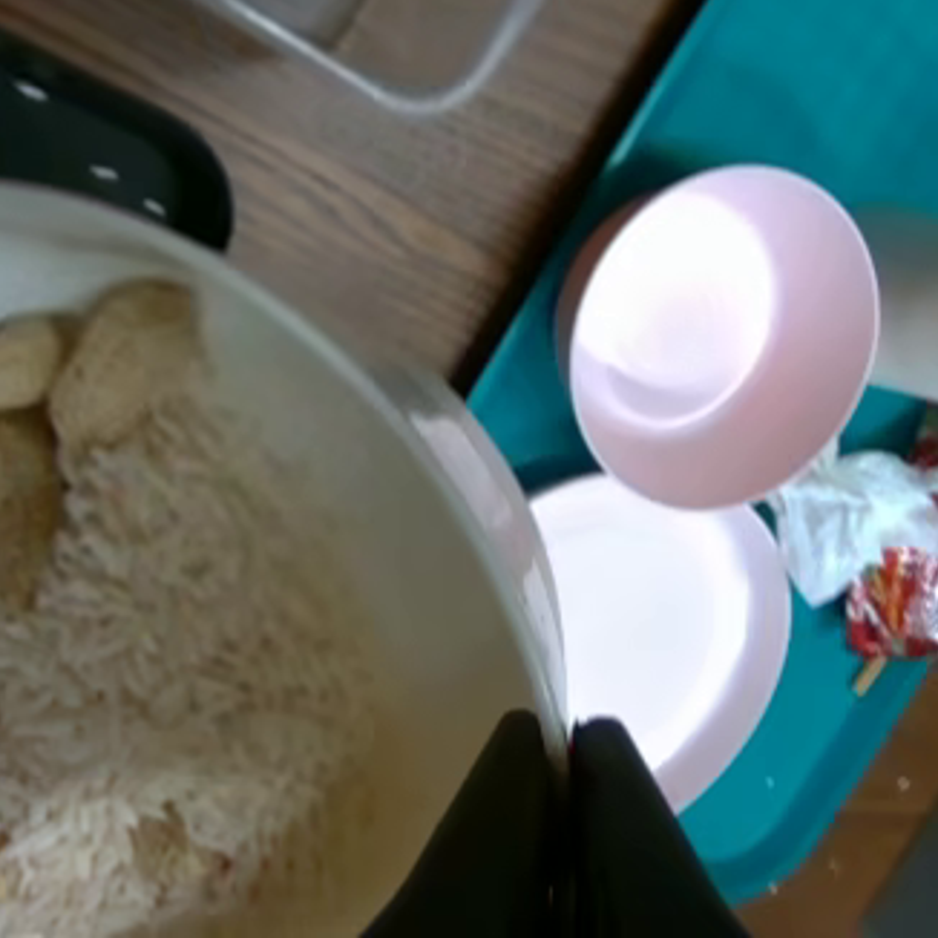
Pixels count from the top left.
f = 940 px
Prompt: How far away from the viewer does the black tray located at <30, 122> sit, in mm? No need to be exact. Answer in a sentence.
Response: It's 251 mm away.

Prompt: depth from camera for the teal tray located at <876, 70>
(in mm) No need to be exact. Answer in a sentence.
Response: I'd say 359 mm.

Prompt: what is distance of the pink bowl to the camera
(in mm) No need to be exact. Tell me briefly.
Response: Around 345 mm.

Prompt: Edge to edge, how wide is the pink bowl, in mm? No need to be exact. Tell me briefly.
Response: 112 mm or so.

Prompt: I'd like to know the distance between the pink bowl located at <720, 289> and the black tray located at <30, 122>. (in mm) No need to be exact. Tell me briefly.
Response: 225 mm

